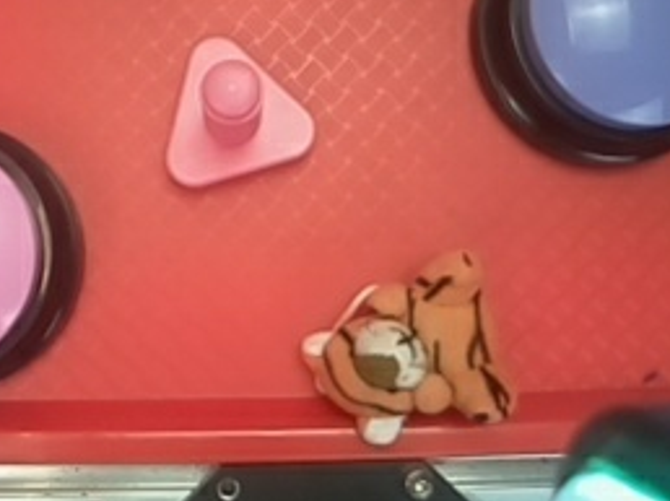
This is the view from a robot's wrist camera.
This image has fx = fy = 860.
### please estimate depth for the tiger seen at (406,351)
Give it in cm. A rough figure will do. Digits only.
26

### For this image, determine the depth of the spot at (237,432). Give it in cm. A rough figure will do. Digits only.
26

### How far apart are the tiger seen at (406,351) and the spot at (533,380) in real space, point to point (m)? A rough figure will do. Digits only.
0.05

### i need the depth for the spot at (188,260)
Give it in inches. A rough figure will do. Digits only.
11

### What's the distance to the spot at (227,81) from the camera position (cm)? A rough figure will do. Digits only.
25

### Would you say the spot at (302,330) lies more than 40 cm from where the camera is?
no

